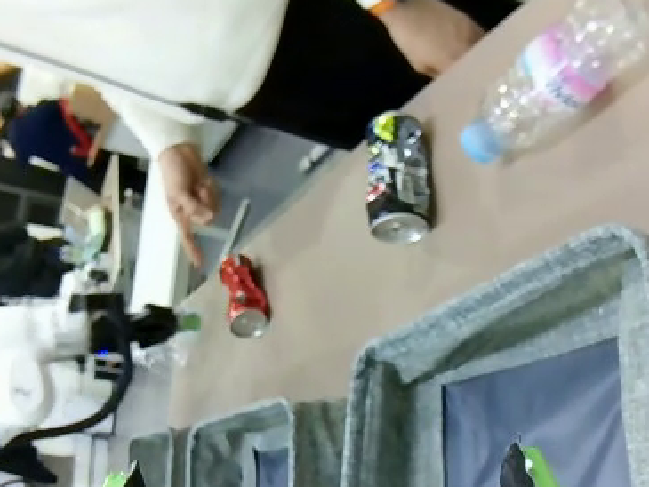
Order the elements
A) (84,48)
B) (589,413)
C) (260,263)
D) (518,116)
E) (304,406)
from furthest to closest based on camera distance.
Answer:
(260,263) > (84,48) > (304,406) > (518,116) > (589,413)

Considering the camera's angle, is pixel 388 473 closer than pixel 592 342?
No

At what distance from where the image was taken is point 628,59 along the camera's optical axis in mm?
374

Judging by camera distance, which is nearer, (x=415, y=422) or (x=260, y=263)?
(x=415, y=422)

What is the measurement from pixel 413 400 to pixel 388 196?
0.573 feet

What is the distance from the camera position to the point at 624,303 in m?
0.294

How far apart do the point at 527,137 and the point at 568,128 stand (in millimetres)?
31

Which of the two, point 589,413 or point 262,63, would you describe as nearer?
point 589,413

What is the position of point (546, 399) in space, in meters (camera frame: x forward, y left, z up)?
(0.396, -0.144, -0.098)

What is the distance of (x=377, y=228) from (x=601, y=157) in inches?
8.59

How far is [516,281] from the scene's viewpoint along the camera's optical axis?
1.162 ft

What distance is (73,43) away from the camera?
2.321 ft

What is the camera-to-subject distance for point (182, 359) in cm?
117.7

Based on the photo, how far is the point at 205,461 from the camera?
0.775m

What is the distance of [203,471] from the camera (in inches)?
30.27

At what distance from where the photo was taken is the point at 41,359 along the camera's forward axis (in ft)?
2.786

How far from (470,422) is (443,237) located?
0.165m

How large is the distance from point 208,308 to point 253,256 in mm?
194

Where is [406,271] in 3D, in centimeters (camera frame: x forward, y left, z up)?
(58.9, -7.4, -2.4)

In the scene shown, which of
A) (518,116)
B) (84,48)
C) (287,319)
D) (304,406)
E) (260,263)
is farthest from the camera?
(260,263)

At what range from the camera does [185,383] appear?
3.749 ft

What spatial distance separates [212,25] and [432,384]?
470 mm

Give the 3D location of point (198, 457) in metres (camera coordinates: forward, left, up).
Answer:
(0.771, 0.158, -0.266)
